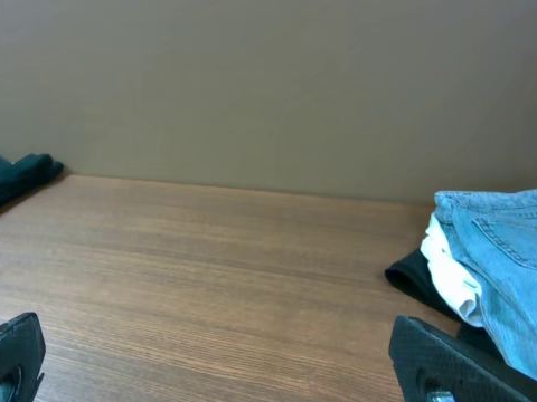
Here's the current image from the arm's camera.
> quick check: the white cloth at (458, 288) left or right of the tool tip
right
> How far does the hand need to go straight ahead to be even with the white cloth in centimetres?
22.0
